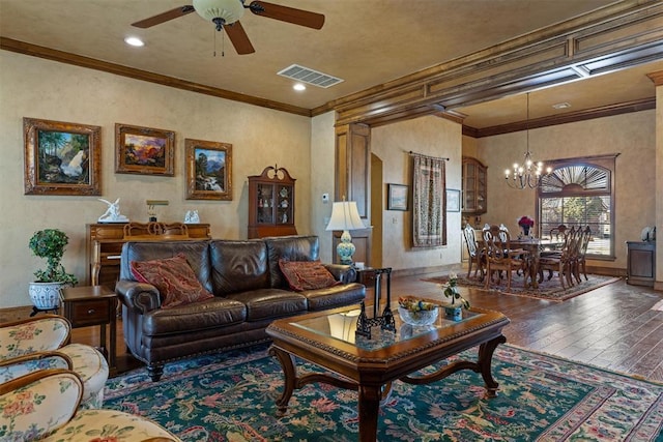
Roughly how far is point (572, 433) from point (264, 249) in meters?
2.96

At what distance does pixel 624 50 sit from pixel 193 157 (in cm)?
529

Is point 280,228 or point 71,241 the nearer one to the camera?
point 71,241

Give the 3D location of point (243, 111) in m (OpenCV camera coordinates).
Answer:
(-1.44, -1.80, 6.46)

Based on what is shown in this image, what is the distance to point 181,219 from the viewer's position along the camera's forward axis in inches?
227

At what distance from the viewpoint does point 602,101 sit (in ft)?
25.4

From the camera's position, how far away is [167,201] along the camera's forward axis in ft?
18.4

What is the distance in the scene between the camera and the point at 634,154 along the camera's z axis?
25.9 ft

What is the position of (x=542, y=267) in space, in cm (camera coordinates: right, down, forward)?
(354, 78, 660)

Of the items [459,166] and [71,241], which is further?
[459,166]

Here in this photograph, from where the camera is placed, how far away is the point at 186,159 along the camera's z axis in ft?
19.1

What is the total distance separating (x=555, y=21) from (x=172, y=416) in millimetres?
4787

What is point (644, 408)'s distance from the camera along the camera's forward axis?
2.37 m

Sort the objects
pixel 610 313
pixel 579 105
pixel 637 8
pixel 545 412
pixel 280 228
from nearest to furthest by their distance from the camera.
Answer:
1. pixel 545 412
2. pixel 637 8
3. pixel 610 313
4. pixel 280 228
5. pixel 579 105

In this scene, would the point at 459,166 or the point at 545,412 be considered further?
the point at 459,166

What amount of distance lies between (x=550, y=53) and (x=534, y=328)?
289cm

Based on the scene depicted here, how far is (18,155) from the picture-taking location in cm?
456

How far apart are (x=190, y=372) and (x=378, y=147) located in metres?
5.66

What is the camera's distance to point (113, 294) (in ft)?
9.56

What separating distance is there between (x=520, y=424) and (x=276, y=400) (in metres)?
1.41

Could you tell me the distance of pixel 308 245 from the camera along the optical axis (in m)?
4.46

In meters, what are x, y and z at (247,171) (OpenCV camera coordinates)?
(-1.38, -0.81, 6.45)

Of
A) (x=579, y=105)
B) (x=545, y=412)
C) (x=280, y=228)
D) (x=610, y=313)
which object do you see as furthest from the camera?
(x=579, y=105)
